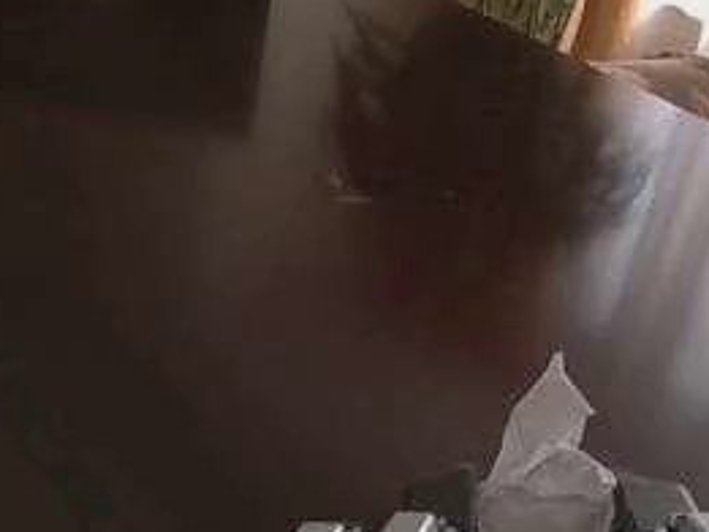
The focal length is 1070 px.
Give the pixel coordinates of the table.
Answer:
(44, 283)

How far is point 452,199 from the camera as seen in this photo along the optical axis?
373 mm

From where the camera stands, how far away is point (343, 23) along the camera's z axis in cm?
54.8

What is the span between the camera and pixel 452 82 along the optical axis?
489 mm

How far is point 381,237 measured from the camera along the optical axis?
1.115 feet
